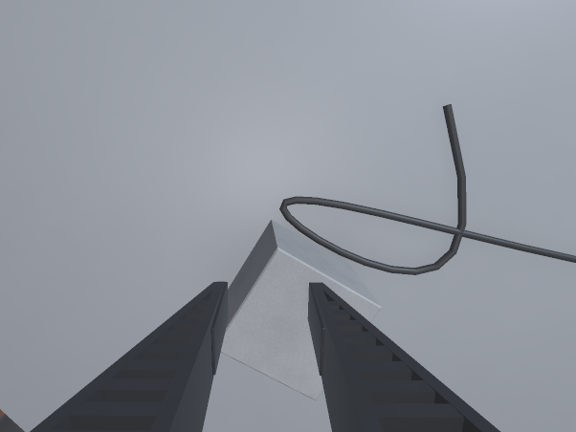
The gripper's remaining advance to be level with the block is 4.5 cm.
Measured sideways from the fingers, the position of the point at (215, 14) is 2.8 cm left.
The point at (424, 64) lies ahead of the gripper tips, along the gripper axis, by 10.7 cm.
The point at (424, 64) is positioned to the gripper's right.
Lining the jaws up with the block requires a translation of 0.6 cm right and 2.6 cm down.
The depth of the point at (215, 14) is 18.0 cm.
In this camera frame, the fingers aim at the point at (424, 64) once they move up.
